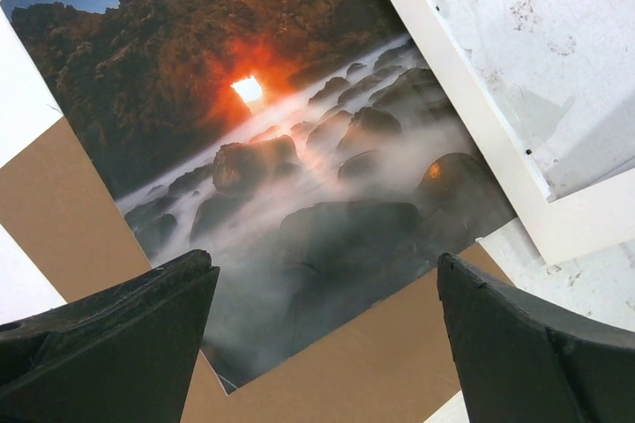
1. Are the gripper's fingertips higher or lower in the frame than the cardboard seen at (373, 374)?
higher
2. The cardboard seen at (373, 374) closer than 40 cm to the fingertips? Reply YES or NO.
YES
